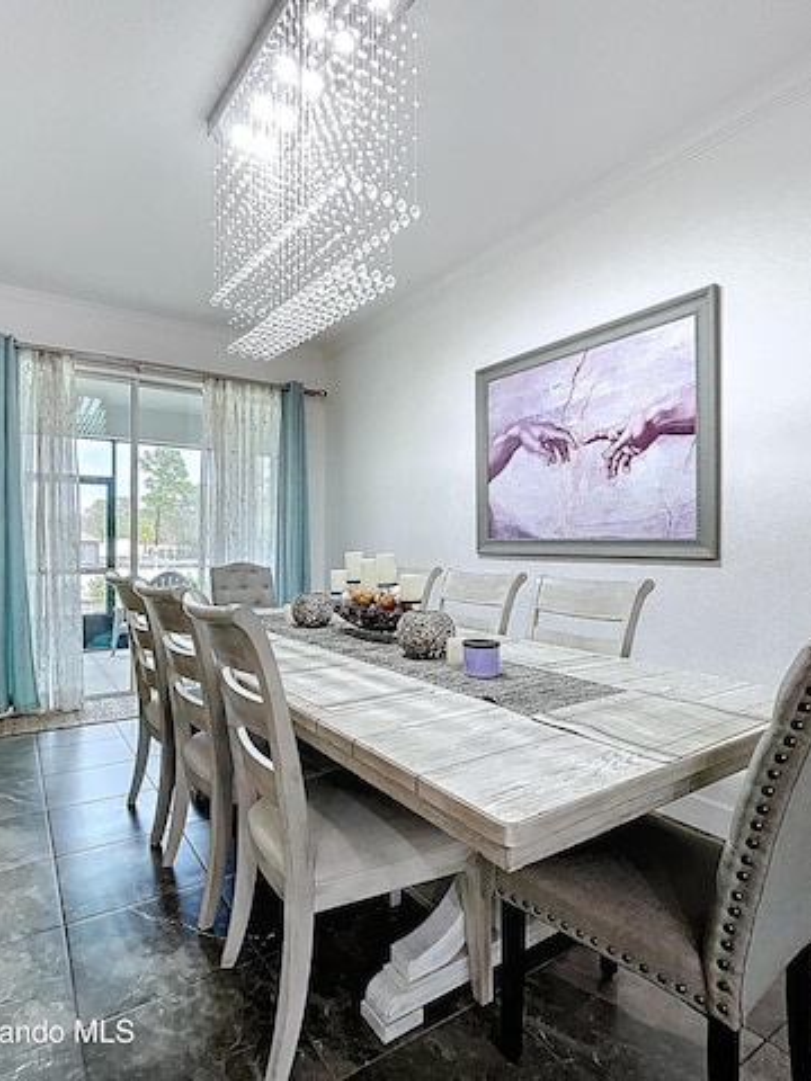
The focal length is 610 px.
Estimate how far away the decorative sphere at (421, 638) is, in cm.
179.5
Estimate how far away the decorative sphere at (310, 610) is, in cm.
246.9
